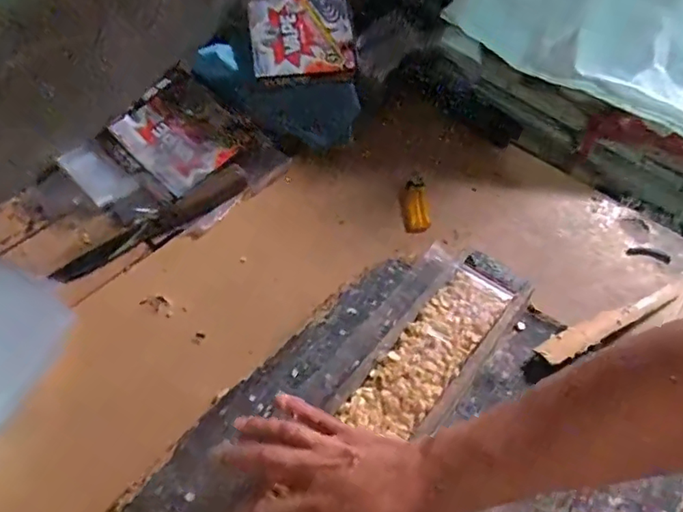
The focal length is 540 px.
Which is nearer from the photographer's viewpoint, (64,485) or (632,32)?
(64,485)

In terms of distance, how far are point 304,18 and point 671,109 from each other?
51.6 cm

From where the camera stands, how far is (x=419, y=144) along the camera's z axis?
2.503ft

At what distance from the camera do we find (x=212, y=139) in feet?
2.38

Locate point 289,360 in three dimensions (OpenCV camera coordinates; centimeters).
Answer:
(-5.3, 10.5, 54.9)

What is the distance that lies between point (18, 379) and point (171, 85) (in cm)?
41.9

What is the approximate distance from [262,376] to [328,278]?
0.490ft

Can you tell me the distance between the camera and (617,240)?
0.70m

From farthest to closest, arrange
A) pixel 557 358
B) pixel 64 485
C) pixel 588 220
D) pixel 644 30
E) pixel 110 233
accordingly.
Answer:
1. pixel 644 30
2. pixel 588 220
3. pixel 110 233
4. pixel 557 358
5. pixel 64 485

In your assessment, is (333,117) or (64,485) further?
(333,117)

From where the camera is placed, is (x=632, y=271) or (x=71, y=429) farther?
(x=632, y=271)

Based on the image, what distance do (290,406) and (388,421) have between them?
0.10 metres

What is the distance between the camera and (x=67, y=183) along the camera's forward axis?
2.223 ft

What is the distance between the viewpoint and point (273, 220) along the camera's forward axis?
0.69m

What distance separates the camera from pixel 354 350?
56.3 centimetres

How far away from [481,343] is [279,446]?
0.23 meters

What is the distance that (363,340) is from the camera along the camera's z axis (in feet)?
1.88

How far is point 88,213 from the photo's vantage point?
0.65 meters

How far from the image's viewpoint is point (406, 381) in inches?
19.79

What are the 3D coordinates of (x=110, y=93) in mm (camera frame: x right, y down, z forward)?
(-299, -210, 705)

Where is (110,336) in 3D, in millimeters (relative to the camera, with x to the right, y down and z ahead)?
(-236, 82, 556)

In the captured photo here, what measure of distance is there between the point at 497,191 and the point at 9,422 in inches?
24.37

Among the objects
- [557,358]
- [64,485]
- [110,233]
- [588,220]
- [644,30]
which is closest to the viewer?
[64,485]
